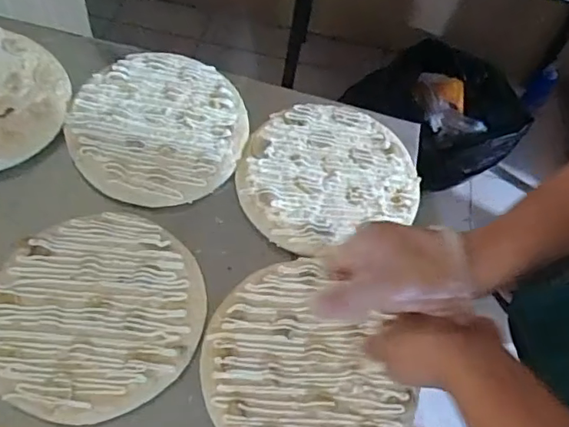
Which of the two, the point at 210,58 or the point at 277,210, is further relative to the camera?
the point at 210,58

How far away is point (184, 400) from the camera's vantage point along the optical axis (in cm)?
49.9

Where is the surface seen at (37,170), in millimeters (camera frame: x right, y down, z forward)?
(-270, -47, 602)

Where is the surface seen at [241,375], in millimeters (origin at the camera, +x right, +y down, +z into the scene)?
(-39, 146, 494)

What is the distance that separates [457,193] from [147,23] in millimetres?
1125

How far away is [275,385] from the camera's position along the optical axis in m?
0.494

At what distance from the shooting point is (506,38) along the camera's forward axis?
1.781m

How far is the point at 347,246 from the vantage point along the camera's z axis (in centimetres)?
39.5

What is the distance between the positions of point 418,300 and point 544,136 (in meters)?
1.382

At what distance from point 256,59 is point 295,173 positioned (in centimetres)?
132.0

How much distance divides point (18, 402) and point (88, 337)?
7.6cm

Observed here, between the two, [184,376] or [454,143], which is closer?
[184,376]

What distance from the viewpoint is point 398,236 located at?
1.250 feet

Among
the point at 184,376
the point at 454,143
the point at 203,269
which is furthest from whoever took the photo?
the point at 454,143

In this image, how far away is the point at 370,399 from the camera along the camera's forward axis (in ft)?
1.617

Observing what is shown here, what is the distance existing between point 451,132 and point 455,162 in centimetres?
7.8

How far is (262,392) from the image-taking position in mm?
490

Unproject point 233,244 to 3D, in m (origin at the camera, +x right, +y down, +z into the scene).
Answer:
(-0.054, 0.033, 0.591)

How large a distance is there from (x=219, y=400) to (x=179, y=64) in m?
0.402

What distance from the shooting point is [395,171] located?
63.8 centimetres

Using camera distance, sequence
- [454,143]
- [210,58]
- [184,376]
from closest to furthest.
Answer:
1. [184,376]
2. [454,143]
3. [210,58]

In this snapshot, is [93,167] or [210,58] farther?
[210,58]

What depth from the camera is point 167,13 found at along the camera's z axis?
193.0 centimetres
